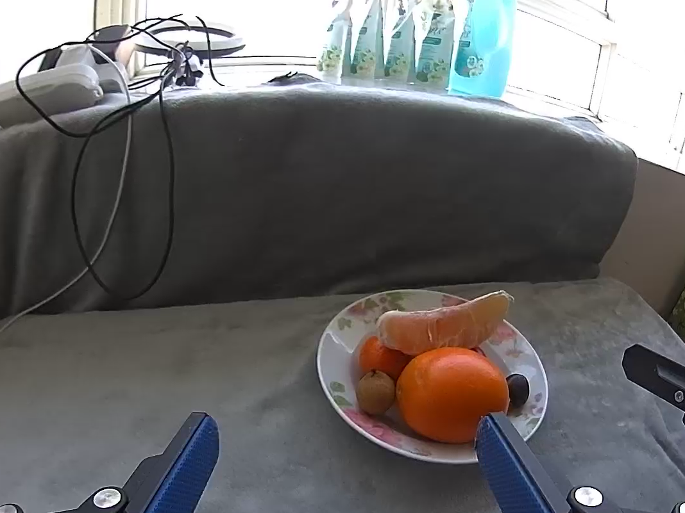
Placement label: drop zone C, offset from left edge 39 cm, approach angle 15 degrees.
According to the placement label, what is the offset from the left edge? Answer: 39 cm
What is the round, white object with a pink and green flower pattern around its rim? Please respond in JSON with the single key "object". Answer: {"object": "plate"}
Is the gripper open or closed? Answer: It is open.
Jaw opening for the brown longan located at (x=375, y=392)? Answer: The breadth of the brown longan located at (x=375, y=392) is about 0.026 meters.
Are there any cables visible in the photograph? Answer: Yes, there are.
